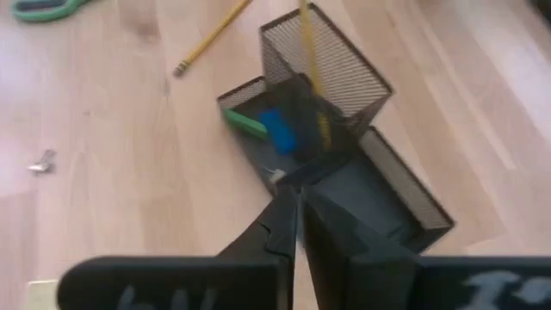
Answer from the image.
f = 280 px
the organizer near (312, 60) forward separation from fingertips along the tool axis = 15 cm
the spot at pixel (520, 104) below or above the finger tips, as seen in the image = above
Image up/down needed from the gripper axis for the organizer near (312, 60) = up
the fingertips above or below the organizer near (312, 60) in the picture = below
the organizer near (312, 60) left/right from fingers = right by 2 cm
